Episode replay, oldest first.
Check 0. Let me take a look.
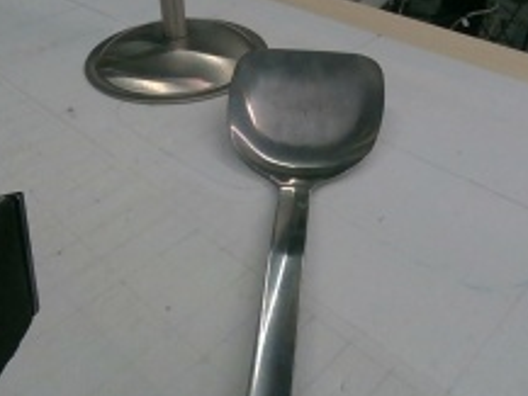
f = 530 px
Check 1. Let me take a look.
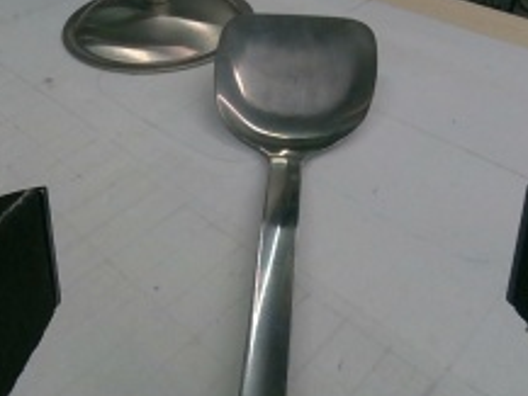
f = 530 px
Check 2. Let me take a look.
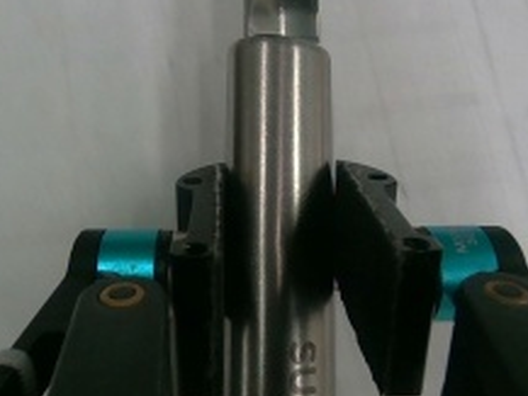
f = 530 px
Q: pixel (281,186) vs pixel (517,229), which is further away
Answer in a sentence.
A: Pixel (517,229), it's more distant.
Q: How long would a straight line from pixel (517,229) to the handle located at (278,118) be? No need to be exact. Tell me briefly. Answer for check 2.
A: 3in
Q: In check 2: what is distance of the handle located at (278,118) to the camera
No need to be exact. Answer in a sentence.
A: It's about 4in away.
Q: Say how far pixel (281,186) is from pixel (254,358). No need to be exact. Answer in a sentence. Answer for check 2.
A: The distance is about 1in.
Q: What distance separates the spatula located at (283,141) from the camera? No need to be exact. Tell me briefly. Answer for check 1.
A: Estimated at 11in.
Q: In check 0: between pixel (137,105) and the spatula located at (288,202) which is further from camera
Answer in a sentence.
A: Pixel (137,105) is the farther one.
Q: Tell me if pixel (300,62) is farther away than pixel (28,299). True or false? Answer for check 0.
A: True.
